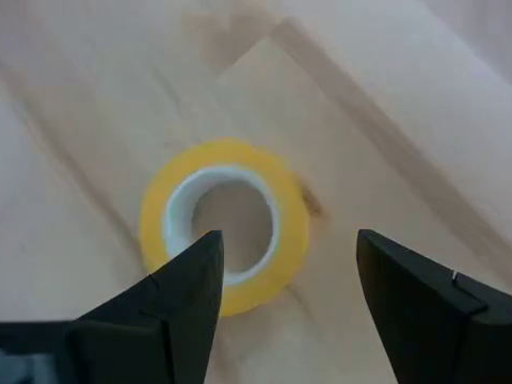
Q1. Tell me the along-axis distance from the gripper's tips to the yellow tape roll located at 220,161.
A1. 3.2 centimetres

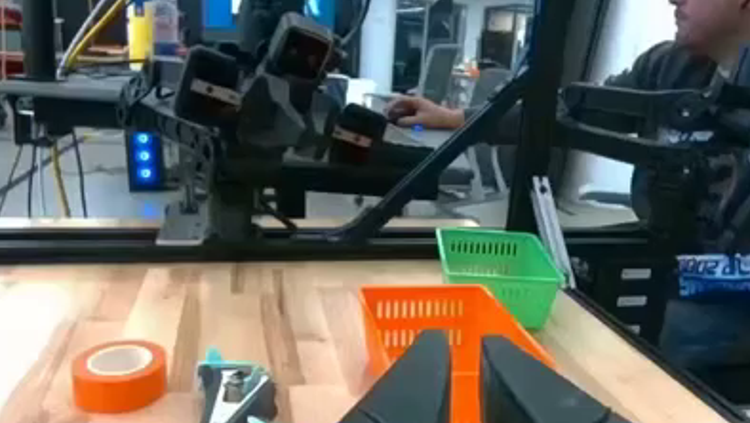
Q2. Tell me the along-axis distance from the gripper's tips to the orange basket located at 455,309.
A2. 38.6 centimetres

